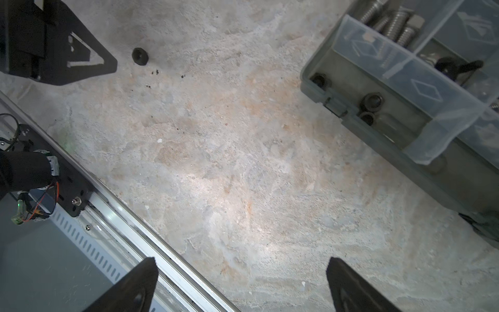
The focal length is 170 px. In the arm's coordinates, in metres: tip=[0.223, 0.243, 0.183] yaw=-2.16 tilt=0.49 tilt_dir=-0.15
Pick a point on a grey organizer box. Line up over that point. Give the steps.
Grey organizer box: pixel (432, 118)
Spot straight below the gripper: (265, 200)
Error right in the image ~ 0.196 m
Error up in the image ~ 0.101 m
Image right, in the arm's axes = (cos(yaw), sin(yaw)) = (cos(-2.16), sin(-2.16)) = (-0.556, -0.831)
Image up, in the arm's axes = (-sin(yaw), cos(yaw)) = (0.831, -0.556)
Move = error right * image right + error up * image up = 0.196 * (-0.556, -0.831) + 0.101 * (0.831, -0.556) = (-0.025, -0.219) m
New position = tip + move = (0.223, 0.243) + (-0.025, -0.219) = (0.198, 0.024) m
Distance to move = sqrt((-0.025)**2 + (-0.219)**2) = 0.220 m
Lined up already (within 0.02 m)? 0.220 >= 0.02, so no
